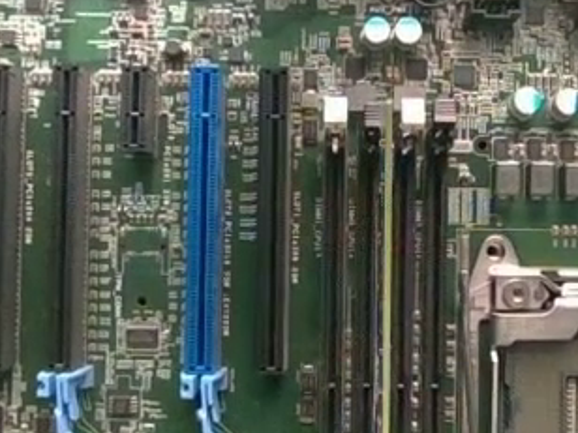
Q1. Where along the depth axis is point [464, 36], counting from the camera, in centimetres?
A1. 22.5 cm

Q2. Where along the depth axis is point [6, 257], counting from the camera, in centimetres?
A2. 22.4 cm

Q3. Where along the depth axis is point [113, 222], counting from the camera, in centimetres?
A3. 23.0 cm

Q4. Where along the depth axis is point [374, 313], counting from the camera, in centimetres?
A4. 22.2 cm

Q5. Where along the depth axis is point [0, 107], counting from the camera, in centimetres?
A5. 22.2 cm

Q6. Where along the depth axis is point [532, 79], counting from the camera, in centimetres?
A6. 22.3 cm

